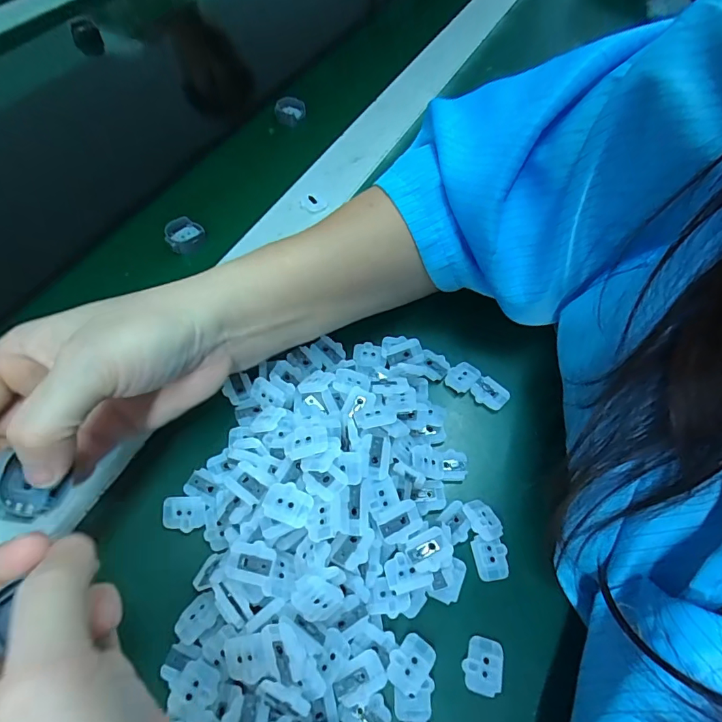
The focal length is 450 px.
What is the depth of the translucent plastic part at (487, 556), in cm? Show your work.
Edge pixels: (489, 540), (489, 582)
Real size ≈ 2.1 cm
Size in the image = 582 − 540 = 42 px
Distance = focal length × real size ÷ size in the image = 450 × 2.1 ÷ 42 = 22.5 cm
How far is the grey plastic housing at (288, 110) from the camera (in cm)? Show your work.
Edge pixels: (274, 111), (306, 111)
Real size ≈ 3.2 cm
Size in the image = 306 − 274 = 32 px
Distance = focal length × real size ÷ size in the image = 450 × 3.2 ÷ 32 = 45.0 cm
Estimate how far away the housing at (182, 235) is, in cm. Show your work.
Edge pixels: (164, 235), (205, 235)
Real size ≈ 3.2 cm
Size in the image = 205 − 164 = 41 px
Distance = focal length × real size ÷ size in the image = 450 × 3.2 ÷ 41 = 35.1 cm
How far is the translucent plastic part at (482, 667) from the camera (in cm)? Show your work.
Edge pixels: (482, 636), (482, 696)
Real size ≈ 2.7 cm
Size in the image = 696 − 636 = 60 px
Distance = focal length × real size ÷ size in the image = 450 × 2.7 ÷ 60 = 20.2 cm
